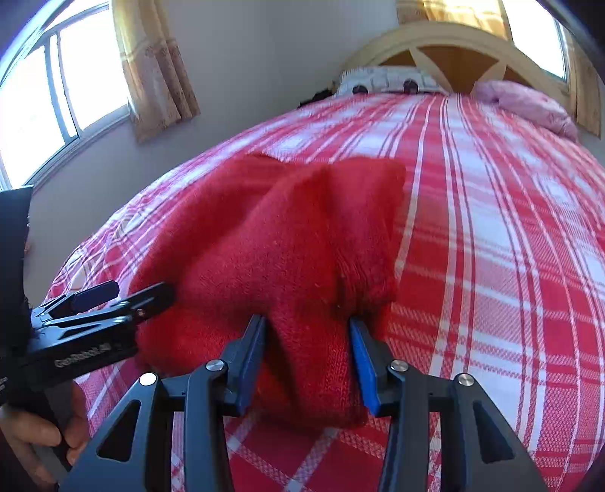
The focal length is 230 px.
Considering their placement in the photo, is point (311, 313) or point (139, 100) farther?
point (139, 100)

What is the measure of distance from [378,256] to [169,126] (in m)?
1.476

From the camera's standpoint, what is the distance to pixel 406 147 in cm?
30.8

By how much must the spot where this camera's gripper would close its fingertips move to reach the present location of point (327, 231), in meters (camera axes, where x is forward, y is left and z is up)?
(0.002, -0.012, 0.052)

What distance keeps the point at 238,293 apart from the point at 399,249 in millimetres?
123

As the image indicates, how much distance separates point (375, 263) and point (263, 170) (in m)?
0.171

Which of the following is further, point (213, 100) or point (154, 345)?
point (213, 100)

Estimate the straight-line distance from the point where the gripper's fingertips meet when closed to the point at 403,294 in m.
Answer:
0.066

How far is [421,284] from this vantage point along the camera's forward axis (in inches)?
5.60

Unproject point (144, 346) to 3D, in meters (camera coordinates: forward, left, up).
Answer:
(0.117, 0.105, -0.057)

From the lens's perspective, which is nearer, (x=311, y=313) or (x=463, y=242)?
(x=311, y=313)

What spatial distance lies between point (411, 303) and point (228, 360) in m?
0.113

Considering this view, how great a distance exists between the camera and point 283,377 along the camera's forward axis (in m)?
0.096

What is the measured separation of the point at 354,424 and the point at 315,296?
6.3 cm

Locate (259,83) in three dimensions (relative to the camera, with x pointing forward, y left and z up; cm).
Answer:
(135.0, 33.5, 132.2)

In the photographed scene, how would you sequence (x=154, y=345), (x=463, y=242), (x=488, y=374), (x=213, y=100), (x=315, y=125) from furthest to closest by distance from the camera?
(x=213, y=100) > (x=315, y=125) > (x=463, y=242) > (x=154, y=345) > (x=488, y=374)

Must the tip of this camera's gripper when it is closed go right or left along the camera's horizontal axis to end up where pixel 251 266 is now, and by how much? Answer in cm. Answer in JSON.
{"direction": "left", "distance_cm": 2.9}

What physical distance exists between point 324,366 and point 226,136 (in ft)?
5.391

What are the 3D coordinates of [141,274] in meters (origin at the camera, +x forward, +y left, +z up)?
(0.138, 0.119, -0.011)

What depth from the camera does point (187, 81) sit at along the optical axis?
93.6 centimetres

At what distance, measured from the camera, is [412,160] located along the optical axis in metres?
0.270

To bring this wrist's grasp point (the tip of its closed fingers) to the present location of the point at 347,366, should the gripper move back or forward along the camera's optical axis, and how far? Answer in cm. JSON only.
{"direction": "back", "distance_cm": 3.7}

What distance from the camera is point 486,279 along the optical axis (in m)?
0.129

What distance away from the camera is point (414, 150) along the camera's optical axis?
11.67 inches

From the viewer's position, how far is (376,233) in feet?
0.415

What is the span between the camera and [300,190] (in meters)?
0.151

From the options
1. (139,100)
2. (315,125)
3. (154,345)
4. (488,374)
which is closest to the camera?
(488,374)
